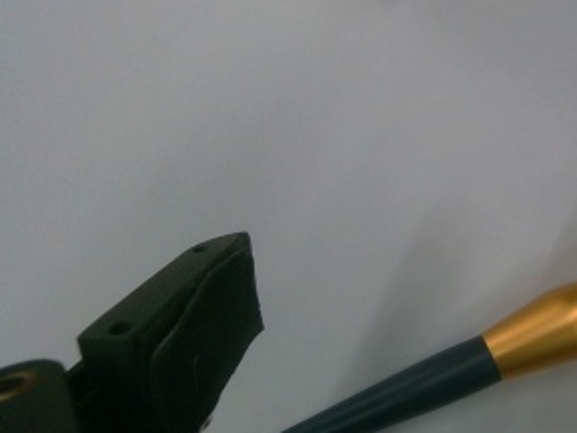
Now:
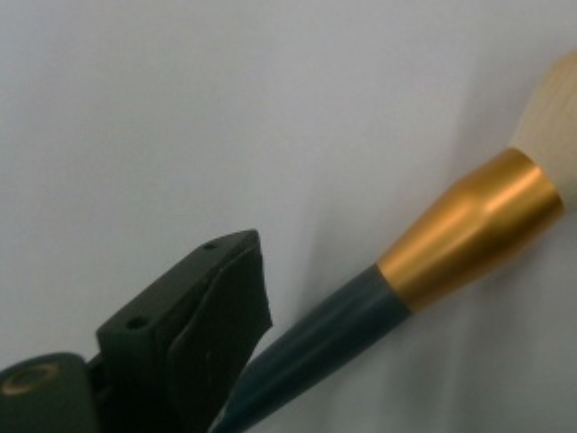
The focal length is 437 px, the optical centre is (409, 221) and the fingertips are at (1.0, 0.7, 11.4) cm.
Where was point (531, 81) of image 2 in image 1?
out of view
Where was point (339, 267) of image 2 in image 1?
[443, 333]
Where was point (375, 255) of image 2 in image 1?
[481, 328]
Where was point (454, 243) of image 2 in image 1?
[546, 331]
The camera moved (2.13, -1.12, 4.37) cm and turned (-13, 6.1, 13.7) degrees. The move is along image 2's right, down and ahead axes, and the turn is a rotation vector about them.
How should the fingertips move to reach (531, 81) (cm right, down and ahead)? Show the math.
Same point in image 1: out of view, so can't triangulate
Estimated depth ≈ 13.5 cm
Right of the camera = (x − centre x) × depth ÷ focal length = (531 − 409) × 13.5 ÷ 437 = 3.8 cm
Down from the camera = (y − centre y) × depth ÷ focal length = (81 − 221) × 13.5 ÷ 437 = -4.3 cm
Offset = (right, down, depth) − fingertips = (3.8, -4.3, 13.5) − (1.0, 0.7, 11.4) = (2.8, -5.0, 2.1) cm
Between the fingers? no
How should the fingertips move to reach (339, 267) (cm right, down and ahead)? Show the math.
Same point in image 1: (443, 333)
Lens distortion: small
Corrected for the turn = (443, 333) rotated by (13, -6.1, -13.7) degrees = (409, 227)
Shift in x = 409 − 339 = 70 px
Pixels from centre = 409 − 409 = 0 px
Depth = (focal length × move right − pixels from centre × move ahead) ÷ shift = (437 × 2.13 − 0 × 4.37) ÷ 70 = (930.81 − 0) ÷ 70 = 930.81 ÷ 70 = 13.3 cm
Right of the camera = (x − centre x) × depth ÷ focal length = (339 − 409) × 13.3 ÷ 437 = -2.1 cm
Down from the camera = (y − centre y) × depth ÷ focal length = (267 − 221) × 13.3 ÷ 437 = 1.4 cm
Offset = (right, down, depth) − fingertips = (-2.1, 1.4, 13.3) − (1.0, 0.7, 11.4) = (-3.1, 0.7, 1.9) cm
Between the fingers? no
